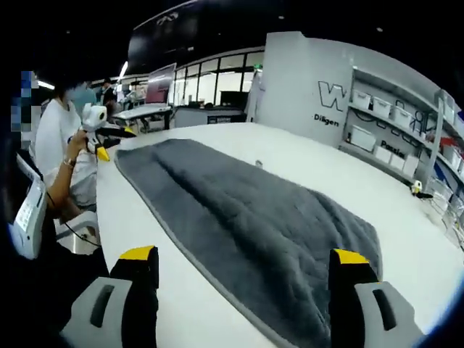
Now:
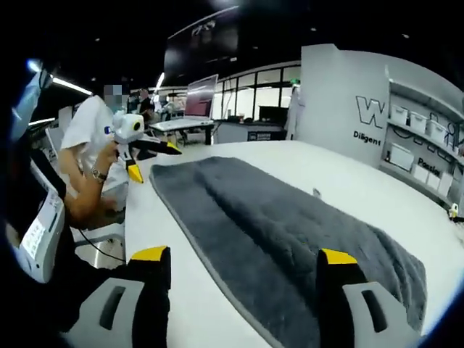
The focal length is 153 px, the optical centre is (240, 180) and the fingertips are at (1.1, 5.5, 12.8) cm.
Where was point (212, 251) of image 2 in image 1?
[174, 222]
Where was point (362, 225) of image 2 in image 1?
[301, 190]
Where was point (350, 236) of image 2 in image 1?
[287, 199]
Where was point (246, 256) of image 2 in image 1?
[200, 224]
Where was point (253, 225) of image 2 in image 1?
[200, 194]
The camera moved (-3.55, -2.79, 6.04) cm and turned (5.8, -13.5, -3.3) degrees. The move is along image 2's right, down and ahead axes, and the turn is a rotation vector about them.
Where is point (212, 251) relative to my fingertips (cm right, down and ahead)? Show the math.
Match in image 1: (174, 222)
Lens distortion: too large to triangulate
Estimated depth ≈ 19.0 cm
Right of the camera ≈ -3.7 cm
Down from the camera ≈ 9.6 cm
Offset = (right, down, depth) − fingertips = (-3.7, 9.6, 19.0) − (1.1, 5.5, 12.8) = (-4.8, 4.1, 6.2) cm
If I closed now, would that point be between the fingertips? no
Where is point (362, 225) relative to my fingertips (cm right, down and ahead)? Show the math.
Match in image 1: (301, 190)
Lens distortion: too large to triangulate
Estimated depth ≈ 23.5 cm
Right of the camera ≈ 25.5 cm
Down from the camera ≈ 9.5 cm
Offset = (right, down, depth) − fingertips = (25.5, 9.5, 23.5) − (1.1, 5.5, 12.8) = (24.4, 4.0, 10.7) cm
If I closed now, would that point be between the fingertips? no
